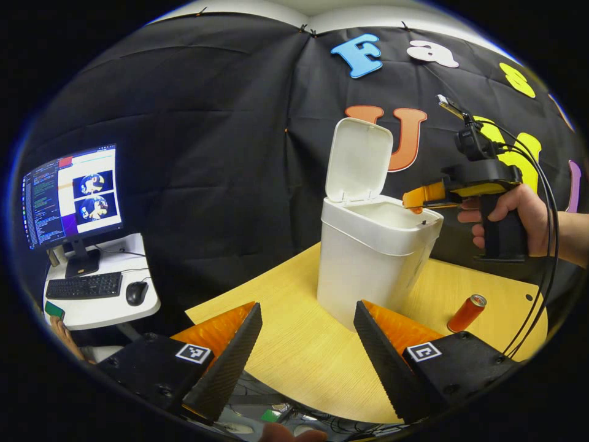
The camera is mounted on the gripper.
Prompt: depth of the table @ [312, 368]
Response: 26.7 centimetres, roughly.

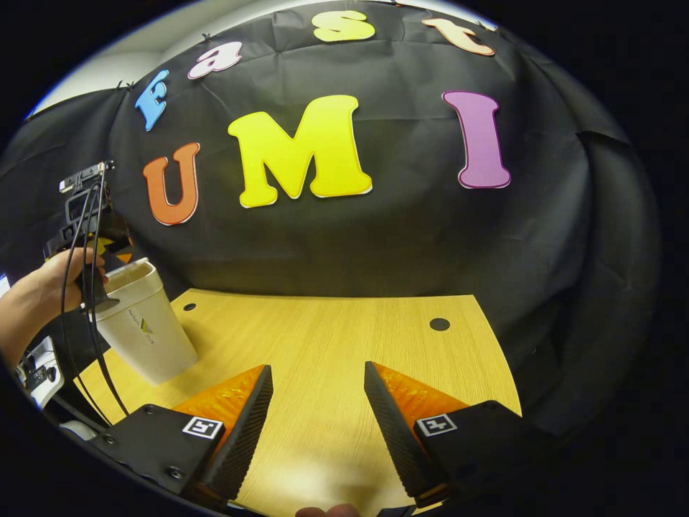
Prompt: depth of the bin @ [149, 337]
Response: 31.9 centimetres, roughly.

